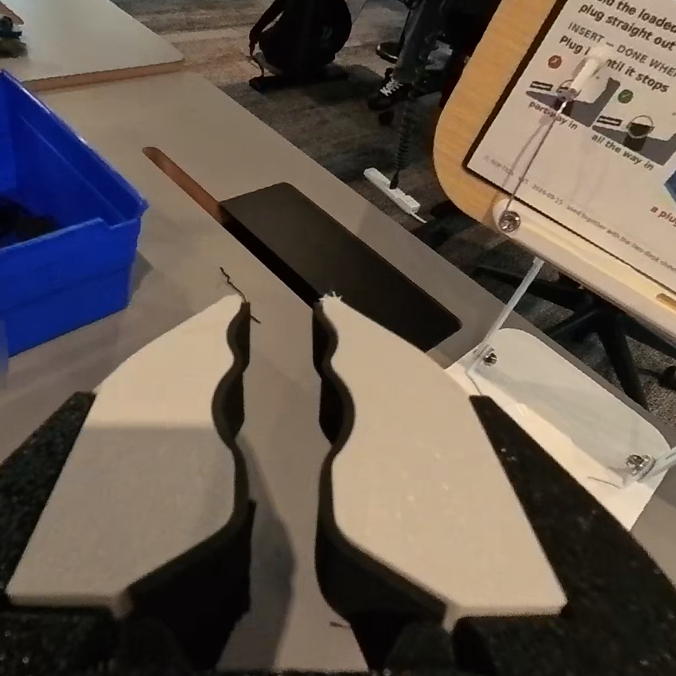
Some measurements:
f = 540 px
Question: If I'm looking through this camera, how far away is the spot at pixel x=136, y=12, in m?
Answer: 2.590 m

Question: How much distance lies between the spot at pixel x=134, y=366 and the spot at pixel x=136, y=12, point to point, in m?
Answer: 3.132 m

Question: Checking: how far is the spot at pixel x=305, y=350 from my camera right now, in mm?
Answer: 439 mm

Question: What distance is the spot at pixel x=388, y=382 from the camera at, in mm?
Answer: 99 mm

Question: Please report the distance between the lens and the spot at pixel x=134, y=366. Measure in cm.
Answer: 9.7 cm

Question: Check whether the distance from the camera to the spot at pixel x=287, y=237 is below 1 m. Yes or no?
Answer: yes

